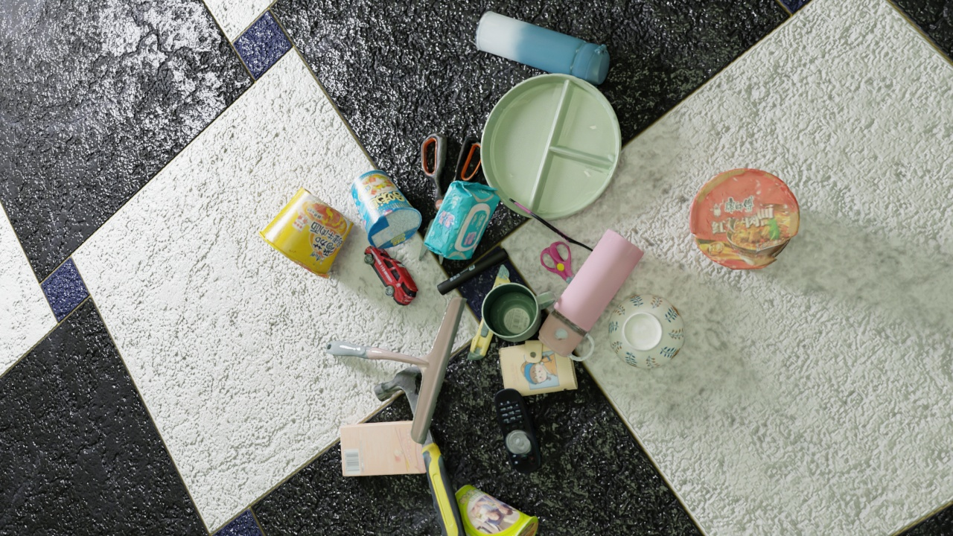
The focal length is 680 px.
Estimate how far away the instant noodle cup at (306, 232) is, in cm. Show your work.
Opposite edges: (260, 230), (327, 275)
True size parallel to the image plane ≈ 14.0 cm
Size in the image = sqrt((327 - 260)^2 + (275 - 230)^2) = 81 px
Distance from the camera = focal length * true size / size in the image = 680 * 14.0 / 81 = 117.5 cm
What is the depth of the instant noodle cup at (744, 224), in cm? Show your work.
Opposite edges: (689, 218), (800, 218)
True size parallel to the image plane ≈ 15.6 cm
Size in the image = 800 - 689 = 111 px
Distance from the camera = focal length * true size / size in the image = 680 * 15.6 / 111 = 95.6 cm
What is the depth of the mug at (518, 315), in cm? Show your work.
Opposite edges: (482, 302), (554, 302)
True size parallel to the image plane ≈ 11.1 cm
Size in the image = 554 - 482 = 72 px
Distance from the camera = focal length * true size / size in the image = 680 * 11.1 / 72 = 104.8 cm
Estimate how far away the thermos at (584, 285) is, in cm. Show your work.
Opposite edges: (627, 240), (549, 349)
True size parallel to the image plane ≈ 20.1 cm
Size in the image = sqrt((627 - 549)^2 + (349 - 240)^2) = 134 px
Distance from the camera = focal length * true size / size in the image = 680 * 20.1 / 134 = 102.0 cm
